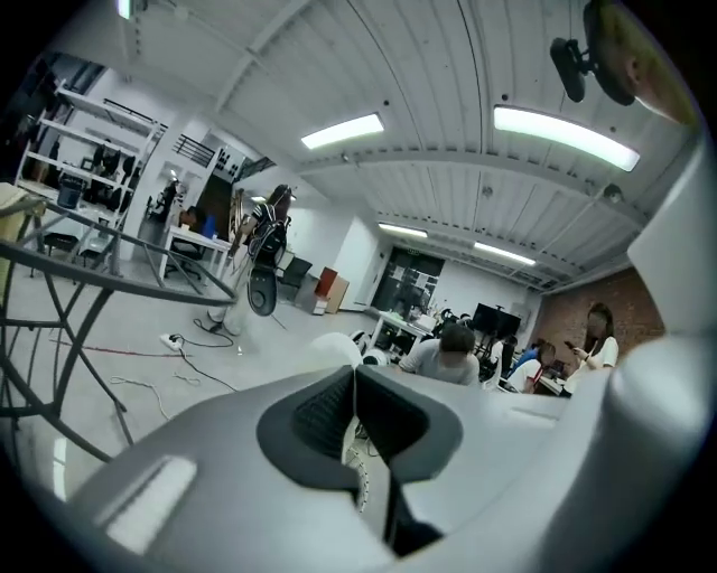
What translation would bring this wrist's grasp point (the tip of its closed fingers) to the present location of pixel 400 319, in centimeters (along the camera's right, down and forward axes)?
(55.5, 40.0, 184.8)

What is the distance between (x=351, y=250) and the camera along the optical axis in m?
4.11

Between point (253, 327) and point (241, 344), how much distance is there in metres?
0.45

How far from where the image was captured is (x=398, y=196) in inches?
124.95

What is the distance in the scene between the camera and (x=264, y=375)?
3.930 ft

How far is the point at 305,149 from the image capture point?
2594 mm

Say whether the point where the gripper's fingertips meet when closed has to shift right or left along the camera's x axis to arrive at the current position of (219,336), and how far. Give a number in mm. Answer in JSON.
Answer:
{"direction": "left", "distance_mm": 1325}

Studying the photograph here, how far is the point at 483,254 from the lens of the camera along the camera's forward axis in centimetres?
352.6

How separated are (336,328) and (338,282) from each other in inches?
44.45

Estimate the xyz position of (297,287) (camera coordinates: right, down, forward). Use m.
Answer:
(-1.179, 0.107, 3.440)

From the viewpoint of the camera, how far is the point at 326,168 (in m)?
2.70

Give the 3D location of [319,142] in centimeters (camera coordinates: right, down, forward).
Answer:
(-42.9, -178.3, 177.1)

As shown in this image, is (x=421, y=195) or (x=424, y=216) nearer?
(x=421, y=195)

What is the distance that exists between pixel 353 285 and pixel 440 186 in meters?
3.20

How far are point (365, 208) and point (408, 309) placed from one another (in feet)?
9.58

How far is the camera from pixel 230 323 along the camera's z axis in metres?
1.55

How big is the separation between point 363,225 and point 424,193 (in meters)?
1.81

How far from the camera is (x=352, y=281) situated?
4.58 m

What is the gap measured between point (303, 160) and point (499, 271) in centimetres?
538.6

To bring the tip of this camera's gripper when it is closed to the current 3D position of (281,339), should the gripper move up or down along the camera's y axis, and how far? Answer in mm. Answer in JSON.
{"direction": "down", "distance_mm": 648}

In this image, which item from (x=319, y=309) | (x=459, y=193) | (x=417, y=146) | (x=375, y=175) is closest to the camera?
(x=417, y=146)

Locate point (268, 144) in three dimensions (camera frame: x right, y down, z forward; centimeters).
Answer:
(-163.1, -263.4, 249.5)

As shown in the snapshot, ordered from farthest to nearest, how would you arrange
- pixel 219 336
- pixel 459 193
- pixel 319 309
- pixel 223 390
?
pixel 319 309, pixel 459 193, pixel 219 336, pixel 223 390

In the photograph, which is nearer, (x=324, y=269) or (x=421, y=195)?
(x=421, y=195)

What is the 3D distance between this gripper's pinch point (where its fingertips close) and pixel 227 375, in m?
1.44

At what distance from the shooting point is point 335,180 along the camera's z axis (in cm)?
343.1

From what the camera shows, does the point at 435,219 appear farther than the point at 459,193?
Yes
